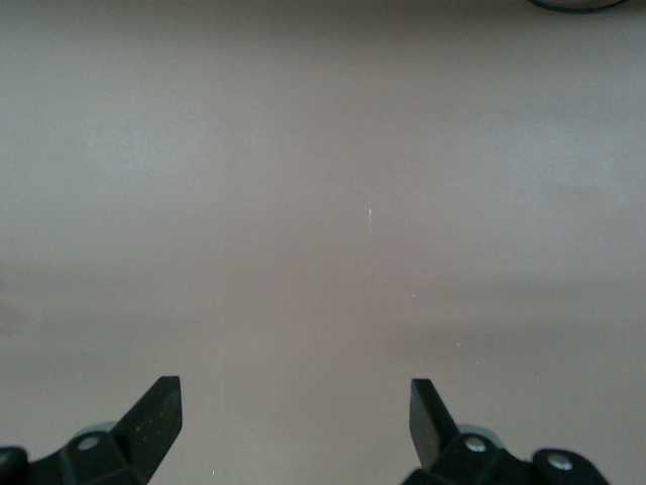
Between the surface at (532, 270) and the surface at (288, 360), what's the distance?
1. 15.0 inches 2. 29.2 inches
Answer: 1
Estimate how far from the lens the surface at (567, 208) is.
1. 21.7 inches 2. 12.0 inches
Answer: 1
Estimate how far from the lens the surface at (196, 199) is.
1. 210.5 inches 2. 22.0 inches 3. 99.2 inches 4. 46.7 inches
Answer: 2
